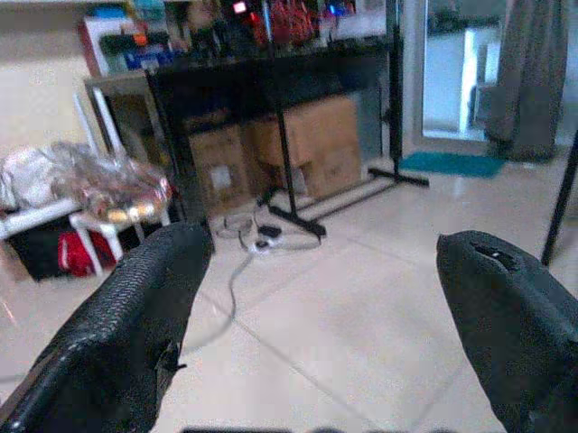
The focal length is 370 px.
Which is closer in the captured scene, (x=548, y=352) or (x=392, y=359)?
(x=548, y=352)

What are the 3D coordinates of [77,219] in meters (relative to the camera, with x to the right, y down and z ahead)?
(-0.729, 0.006, 1.226)

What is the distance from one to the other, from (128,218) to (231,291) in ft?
1.310

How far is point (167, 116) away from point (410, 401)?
3.401 feet

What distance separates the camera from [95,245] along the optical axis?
1.315 meters

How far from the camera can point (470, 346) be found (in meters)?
0.086

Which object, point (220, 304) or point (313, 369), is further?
point (220, 304)

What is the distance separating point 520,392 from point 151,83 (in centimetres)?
121.8

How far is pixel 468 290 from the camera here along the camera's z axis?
0.084m

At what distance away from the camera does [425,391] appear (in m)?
0.787

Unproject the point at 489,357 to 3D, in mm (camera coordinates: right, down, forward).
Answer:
(42, 30, 78)

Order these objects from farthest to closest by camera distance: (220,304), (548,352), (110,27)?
(110,27), (220,304), (548,352)

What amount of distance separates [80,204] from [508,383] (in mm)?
1303

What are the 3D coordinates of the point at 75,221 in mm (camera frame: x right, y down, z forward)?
(-739, 12, 1231)

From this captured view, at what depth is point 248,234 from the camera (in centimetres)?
148.8

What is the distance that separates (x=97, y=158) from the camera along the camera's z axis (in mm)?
1093

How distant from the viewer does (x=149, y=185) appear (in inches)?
47.35

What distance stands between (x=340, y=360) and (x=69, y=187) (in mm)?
994

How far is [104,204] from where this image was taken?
113.7cm

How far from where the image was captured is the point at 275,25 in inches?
49.93

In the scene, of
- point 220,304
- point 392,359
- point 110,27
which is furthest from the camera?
point 110,27
